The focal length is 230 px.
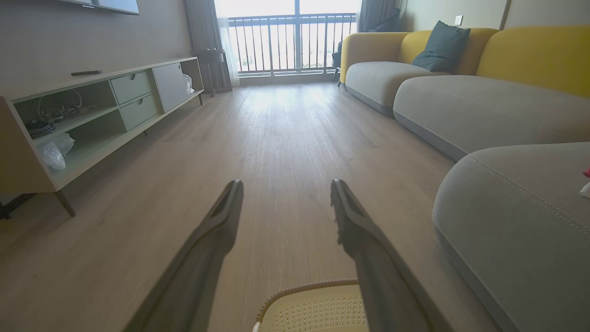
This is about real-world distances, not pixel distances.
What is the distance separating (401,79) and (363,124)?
16.34 inches

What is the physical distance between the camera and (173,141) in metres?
1.58

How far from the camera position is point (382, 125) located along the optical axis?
5.449ft

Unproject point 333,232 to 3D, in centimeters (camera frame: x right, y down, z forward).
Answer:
(13.6, 25.2, 77.7)

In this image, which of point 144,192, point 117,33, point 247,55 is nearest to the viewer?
point 144,192

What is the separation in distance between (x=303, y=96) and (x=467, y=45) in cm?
154.6

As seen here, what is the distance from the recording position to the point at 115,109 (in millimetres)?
1144

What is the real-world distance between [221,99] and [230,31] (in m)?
1.19

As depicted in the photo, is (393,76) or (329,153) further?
(393,76)

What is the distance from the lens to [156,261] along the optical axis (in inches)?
27.83

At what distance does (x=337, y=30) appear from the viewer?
128.75 inches

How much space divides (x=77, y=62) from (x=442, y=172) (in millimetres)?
2109

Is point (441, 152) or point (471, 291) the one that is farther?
point (441, 152)

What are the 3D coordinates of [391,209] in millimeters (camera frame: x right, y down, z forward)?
(376, 192, 867)

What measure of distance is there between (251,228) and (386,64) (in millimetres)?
1959

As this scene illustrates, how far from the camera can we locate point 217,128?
1.78 meters

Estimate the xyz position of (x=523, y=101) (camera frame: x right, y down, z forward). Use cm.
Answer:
(91.5, -23.0, 85.2)

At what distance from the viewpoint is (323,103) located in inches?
90.70

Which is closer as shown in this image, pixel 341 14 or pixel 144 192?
pixel 144 192

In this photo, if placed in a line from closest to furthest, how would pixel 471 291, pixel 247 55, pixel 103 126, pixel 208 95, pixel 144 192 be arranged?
pixel 471 291 → pixel 144 192 → pixel 103 126 → pixel 208 95 → pixel 247 55

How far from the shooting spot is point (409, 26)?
2647 mm

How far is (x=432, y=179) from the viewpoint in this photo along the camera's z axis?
1.03 metres

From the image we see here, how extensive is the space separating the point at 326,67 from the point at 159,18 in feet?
7.34
